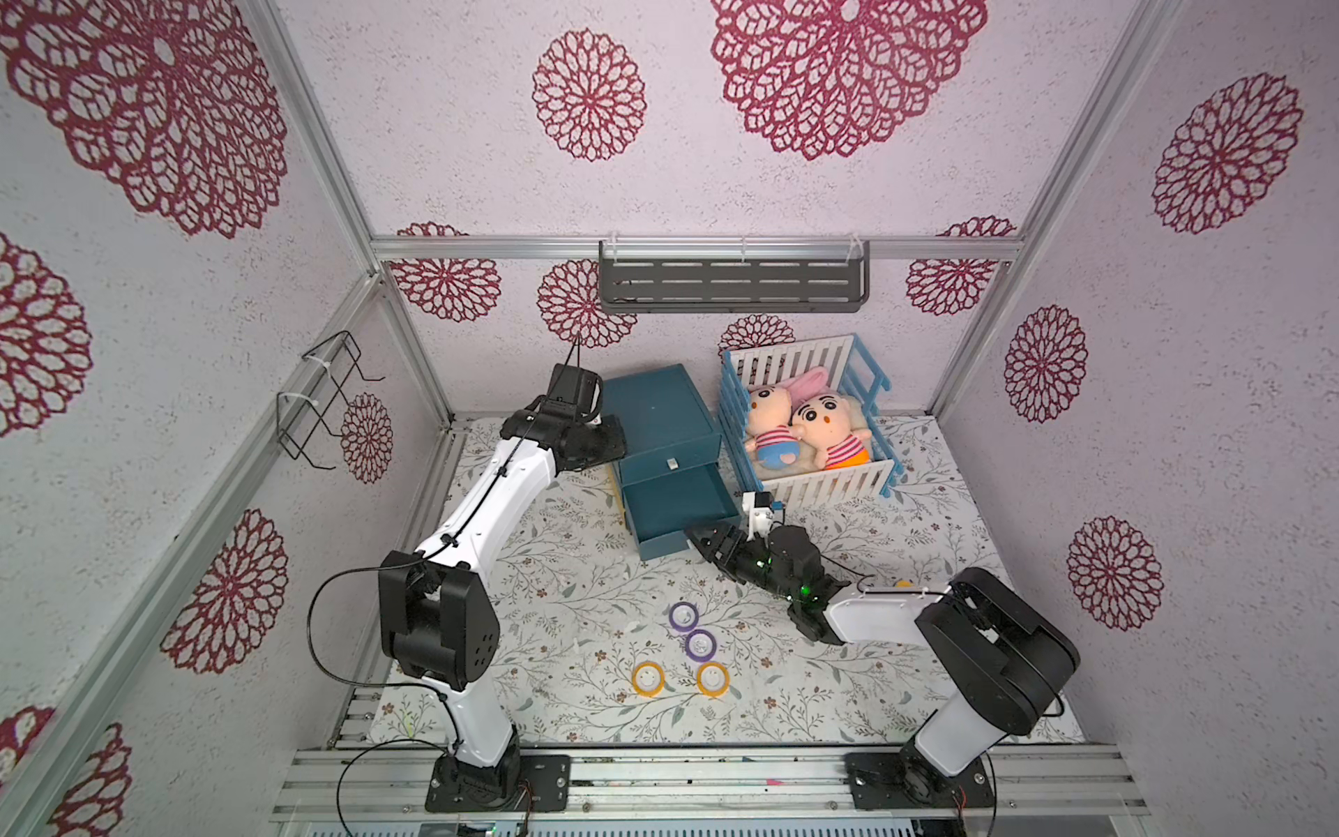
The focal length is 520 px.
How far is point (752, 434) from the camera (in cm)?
106.5
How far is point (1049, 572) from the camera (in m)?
0.922
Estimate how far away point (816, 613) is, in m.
0.683
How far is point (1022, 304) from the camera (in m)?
1.002
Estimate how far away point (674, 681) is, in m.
0.853
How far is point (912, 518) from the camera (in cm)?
105.5
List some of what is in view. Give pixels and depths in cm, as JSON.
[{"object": "plush doll blue striped shirt", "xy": [779, 449], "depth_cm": 103.8}, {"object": "plush doll orange striped shirt", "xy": [824, 422], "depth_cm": 102.0}, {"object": "aluminium base rail", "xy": [782, 782], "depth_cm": 76.8}]
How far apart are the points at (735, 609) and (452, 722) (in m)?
0.508
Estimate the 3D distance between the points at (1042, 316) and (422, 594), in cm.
109.4
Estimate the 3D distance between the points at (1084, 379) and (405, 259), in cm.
121.5
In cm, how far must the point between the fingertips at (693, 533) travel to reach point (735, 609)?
17.2
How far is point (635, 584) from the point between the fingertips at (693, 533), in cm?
17.3
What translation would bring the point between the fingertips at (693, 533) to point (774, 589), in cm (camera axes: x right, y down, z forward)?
11.2, 6.6, -11.6
